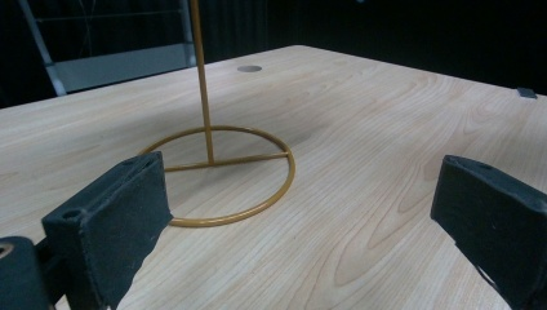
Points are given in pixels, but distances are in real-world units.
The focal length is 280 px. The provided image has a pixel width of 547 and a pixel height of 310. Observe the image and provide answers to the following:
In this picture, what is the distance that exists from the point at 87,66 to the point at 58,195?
157.2 cm

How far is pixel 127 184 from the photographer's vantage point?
2.76 inches

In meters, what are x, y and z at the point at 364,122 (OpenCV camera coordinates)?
(0.117, -0.043, 0.361)

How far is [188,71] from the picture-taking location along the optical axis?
21.36 inches

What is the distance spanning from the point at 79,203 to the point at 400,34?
1.135 m

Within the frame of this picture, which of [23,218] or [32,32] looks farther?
[32,32]

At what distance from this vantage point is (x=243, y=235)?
0.663 feet

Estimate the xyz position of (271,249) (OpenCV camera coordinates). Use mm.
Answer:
(-1, 65, 191)

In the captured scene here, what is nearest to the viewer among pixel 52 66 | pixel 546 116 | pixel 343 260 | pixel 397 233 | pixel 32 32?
pixel 343 260

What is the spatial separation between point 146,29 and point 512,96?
6.664ft

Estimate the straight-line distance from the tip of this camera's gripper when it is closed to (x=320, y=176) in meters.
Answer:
0.153

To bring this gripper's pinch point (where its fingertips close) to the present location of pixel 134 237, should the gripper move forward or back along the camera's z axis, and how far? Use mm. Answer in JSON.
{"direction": "back", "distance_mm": 41}

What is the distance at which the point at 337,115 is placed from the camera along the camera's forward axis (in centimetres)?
37.8

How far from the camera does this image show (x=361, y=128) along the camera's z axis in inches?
13.66

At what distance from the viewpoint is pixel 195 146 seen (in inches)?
12.00

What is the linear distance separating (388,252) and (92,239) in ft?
0.599

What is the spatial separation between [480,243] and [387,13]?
1179 millimetres

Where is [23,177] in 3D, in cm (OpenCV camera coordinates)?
(-23.1, 2.1, 25.7)

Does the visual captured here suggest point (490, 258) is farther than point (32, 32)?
No

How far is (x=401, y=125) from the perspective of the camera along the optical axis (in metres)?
0.355

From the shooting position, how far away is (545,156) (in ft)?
0.967

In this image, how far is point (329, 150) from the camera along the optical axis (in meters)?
0.301

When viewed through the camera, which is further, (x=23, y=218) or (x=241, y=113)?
(x=241, y=113)

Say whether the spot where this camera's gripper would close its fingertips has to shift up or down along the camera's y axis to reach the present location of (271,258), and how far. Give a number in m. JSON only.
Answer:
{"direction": "down", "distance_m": 0.061}

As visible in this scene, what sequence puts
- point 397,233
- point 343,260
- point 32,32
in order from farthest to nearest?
1. point 32,32
2. point 397,233
3. point 343,260

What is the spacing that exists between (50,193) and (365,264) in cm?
26.1

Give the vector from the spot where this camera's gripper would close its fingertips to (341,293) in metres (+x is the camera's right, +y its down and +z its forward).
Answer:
(0.030, 0.074, 0.052)
